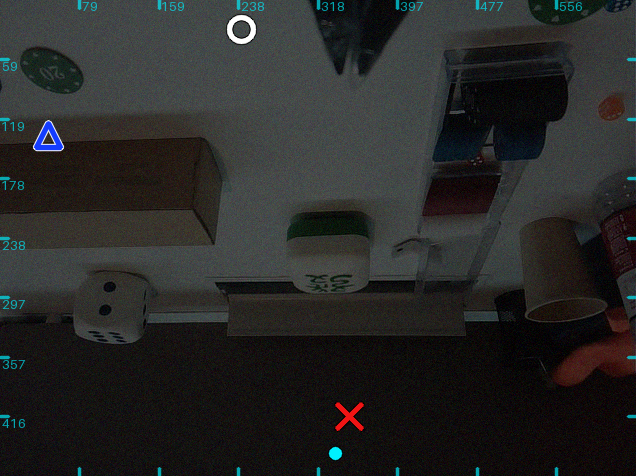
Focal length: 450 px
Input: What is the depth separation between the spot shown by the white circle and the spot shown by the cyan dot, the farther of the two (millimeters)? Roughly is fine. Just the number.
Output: 369
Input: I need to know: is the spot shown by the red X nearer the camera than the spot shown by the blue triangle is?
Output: No
